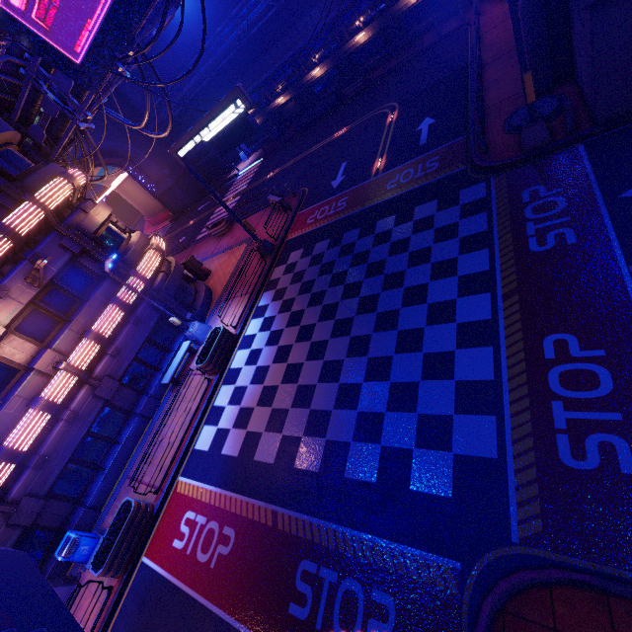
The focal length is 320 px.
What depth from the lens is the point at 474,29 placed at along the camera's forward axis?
695 inches

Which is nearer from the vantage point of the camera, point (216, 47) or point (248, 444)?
point (248, 444)

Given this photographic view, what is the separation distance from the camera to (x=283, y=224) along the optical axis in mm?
20516

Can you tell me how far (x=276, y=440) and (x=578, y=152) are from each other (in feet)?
44.7

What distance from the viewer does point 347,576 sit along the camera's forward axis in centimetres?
705

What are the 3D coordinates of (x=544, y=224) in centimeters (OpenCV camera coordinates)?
(678, -271, 938)

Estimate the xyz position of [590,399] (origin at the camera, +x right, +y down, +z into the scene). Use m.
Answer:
(5.52, 1.68, 6.37)

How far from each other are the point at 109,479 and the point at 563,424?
17.1 metres

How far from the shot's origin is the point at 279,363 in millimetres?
12820

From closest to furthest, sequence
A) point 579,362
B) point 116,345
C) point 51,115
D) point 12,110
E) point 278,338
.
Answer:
point 579,362, point 278,338, point 116,345, point 51,115, point 12,110

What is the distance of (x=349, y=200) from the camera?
1766 centimetres

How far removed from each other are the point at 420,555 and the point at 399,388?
3812mm

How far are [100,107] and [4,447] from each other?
1631 cm

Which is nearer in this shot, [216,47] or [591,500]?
[591,500]

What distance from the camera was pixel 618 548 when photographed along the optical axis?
506 cm

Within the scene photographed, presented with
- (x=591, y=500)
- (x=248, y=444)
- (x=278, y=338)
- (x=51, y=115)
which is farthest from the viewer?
(x=51, y=115)

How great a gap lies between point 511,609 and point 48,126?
27.1 m

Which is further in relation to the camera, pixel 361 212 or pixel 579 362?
pixel 361 212

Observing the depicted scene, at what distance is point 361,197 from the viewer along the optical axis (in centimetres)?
1705

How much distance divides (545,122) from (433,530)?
13.1 metres

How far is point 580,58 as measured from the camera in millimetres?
10617

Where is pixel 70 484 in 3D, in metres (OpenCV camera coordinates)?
(-10.63, 7.29, 13.69)

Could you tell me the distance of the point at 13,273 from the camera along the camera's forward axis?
12711 mm
